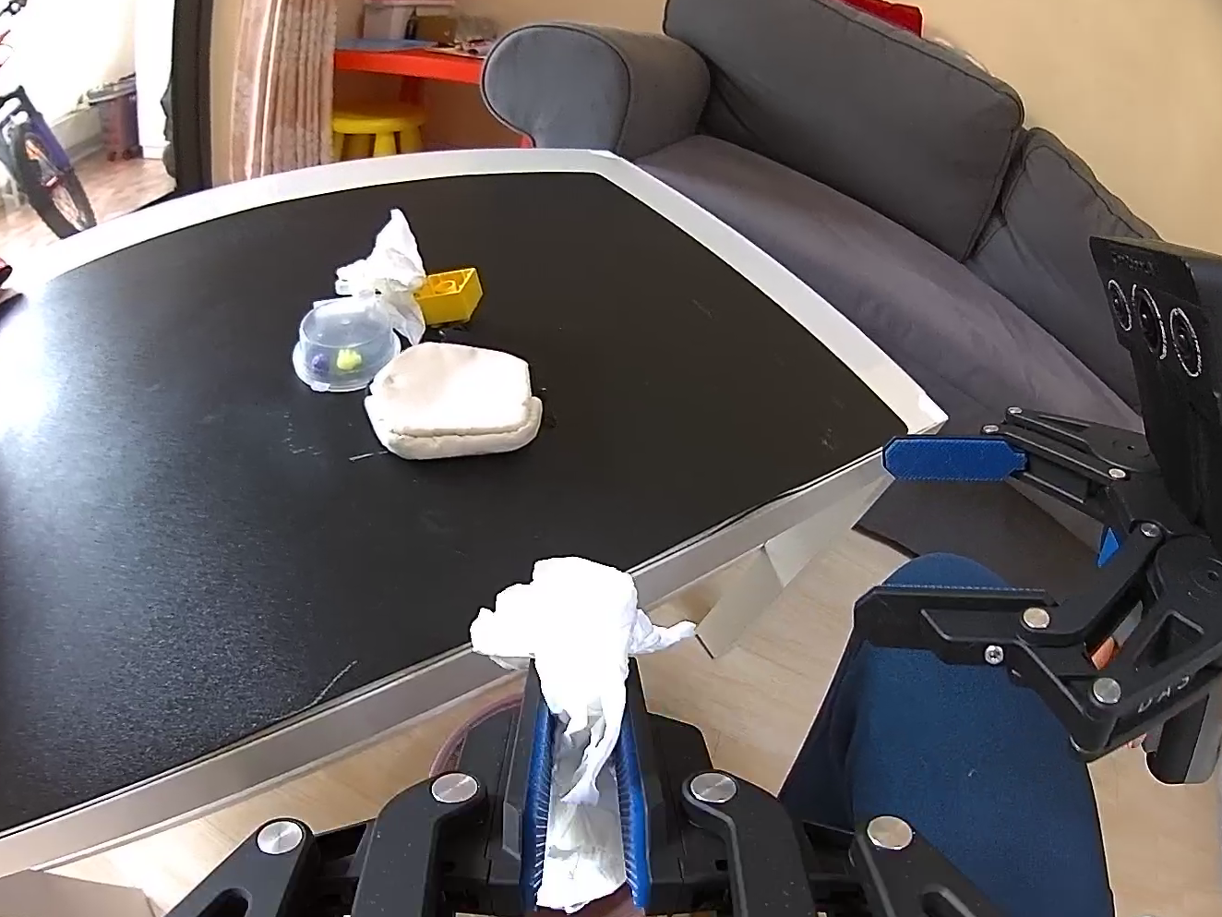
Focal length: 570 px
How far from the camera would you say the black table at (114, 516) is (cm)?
19.6 cm from the camera.
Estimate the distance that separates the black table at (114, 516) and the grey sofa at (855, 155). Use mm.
About 1287 mm.
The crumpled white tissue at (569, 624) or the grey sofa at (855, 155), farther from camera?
The grey sofa is the farther one.
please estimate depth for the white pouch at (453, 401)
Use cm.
25.7 cm, roughly.
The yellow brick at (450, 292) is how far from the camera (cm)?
Roughly 29.0 cm.
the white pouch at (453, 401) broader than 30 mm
Yes.
